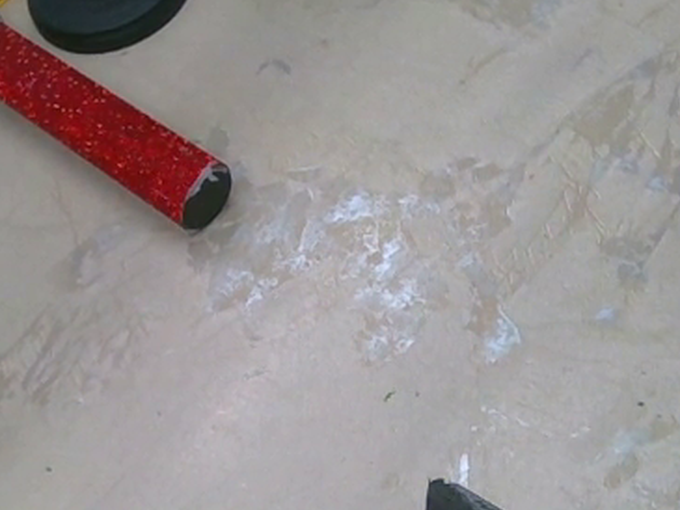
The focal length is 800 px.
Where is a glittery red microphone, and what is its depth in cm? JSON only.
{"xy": [177, 179], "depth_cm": 40.2}
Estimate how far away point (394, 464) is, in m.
0.359
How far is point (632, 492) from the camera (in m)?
0.333
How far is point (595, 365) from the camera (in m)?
0.357
